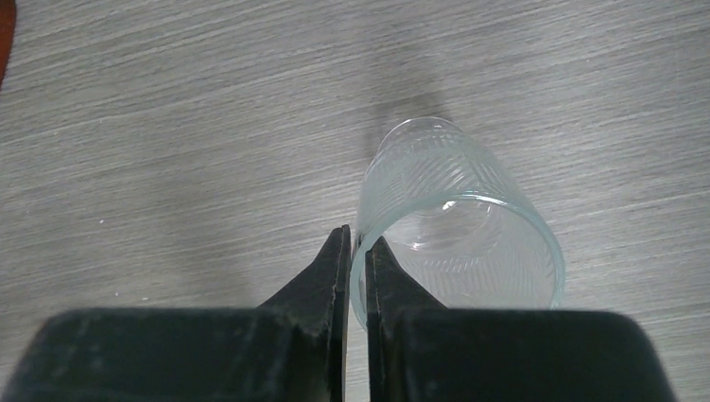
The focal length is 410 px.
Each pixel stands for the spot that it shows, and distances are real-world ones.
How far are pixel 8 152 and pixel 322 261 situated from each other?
0.288 m

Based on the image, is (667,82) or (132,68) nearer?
(667,82)

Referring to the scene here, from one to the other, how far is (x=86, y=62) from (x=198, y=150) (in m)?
0.086

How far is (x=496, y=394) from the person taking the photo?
0.030 m

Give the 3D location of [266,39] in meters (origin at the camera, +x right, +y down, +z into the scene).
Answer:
(-0.053, -0.097, 0.244)

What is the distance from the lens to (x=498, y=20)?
0.229 meters

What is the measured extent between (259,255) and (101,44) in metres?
0.166

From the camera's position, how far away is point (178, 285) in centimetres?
30.3

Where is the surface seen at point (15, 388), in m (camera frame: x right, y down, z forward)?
(-0.026, 0.014, 0.032)

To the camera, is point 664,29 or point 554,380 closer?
point 554,380

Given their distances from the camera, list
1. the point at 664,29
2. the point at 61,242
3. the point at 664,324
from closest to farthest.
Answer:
the point at 664,29
the point at 664,324
the point at 61,242

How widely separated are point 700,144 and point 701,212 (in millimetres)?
45

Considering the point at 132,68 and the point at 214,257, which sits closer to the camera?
the point at 132,68

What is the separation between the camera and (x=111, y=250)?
0.299 m

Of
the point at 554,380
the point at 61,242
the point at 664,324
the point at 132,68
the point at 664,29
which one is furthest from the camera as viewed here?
the point at 61,242

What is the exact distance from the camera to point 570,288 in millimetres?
277

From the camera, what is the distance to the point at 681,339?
0.282 m

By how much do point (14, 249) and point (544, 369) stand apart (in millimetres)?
381

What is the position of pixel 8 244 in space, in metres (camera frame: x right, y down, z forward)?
(-0.254, 0.032, 0.305)

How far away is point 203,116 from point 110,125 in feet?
0.211

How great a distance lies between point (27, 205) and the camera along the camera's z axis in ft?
0.962

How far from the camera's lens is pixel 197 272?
0.978 feet

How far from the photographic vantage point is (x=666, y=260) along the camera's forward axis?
0.867 feet
